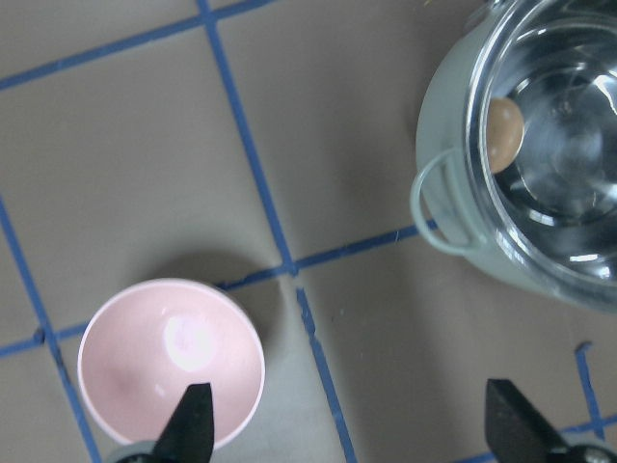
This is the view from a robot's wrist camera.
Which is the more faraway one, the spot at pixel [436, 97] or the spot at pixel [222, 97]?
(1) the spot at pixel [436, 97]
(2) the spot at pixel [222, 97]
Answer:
2
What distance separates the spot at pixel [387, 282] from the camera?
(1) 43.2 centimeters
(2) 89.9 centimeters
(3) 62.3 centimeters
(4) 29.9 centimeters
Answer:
1
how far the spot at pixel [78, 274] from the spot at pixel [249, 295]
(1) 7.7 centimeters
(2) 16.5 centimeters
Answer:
2
